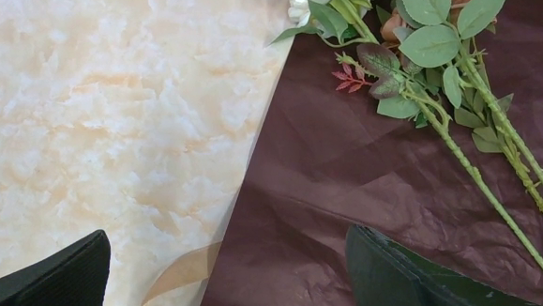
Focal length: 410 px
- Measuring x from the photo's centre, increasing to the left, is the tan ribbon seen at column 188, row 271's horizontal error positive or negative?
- Positive.
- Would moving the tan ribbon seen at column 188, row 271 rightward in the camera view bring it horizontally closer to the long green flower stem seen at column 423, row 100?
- Yes.
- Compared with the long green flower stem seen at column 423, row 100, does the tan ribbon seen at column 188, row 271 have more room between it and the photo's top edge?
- Yes.
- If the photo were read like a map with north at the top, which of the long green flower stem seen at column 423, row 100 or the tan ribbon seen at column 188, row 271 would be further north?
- The long green flower stem.
